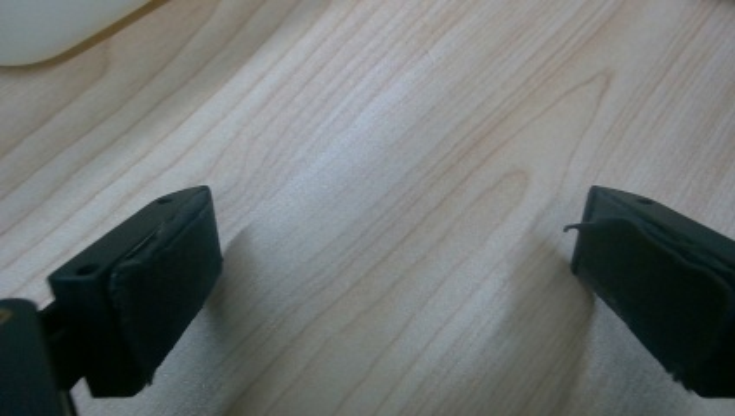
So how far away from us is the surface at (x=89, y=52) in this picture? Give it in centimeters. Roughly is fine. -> approximately 12 cm
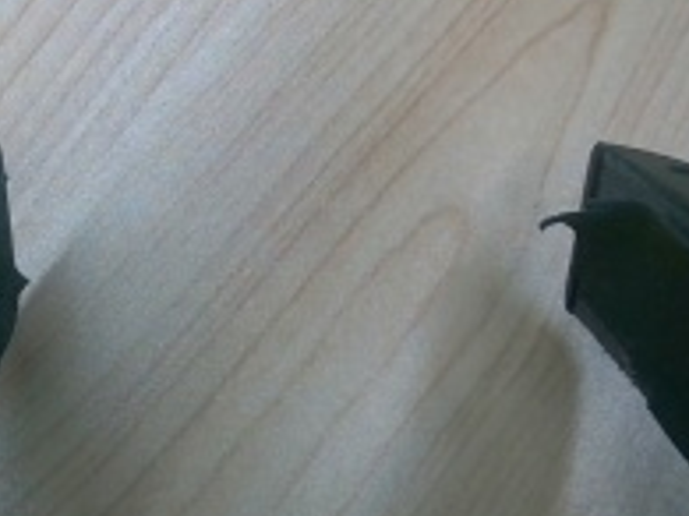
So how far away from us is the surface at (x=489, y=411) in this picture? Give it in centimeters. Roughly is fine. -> approximately 11 cm
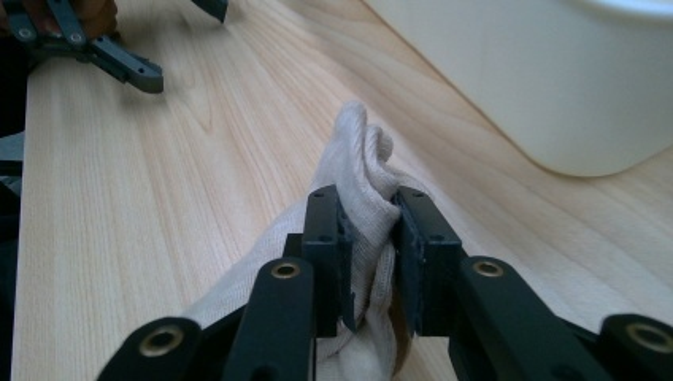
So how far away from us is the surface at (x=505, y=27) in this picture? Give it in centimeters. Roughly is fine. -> approximately 11 cm
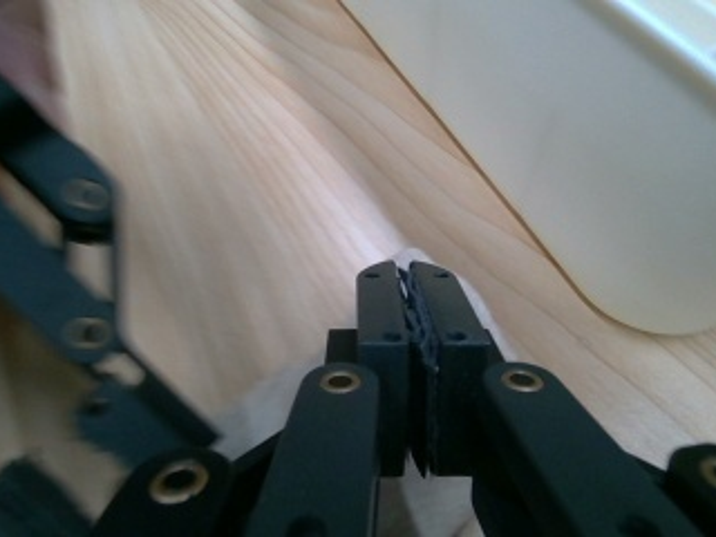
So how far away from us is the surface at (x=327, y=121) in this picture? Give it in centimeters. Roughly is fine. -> approximately 19 cm
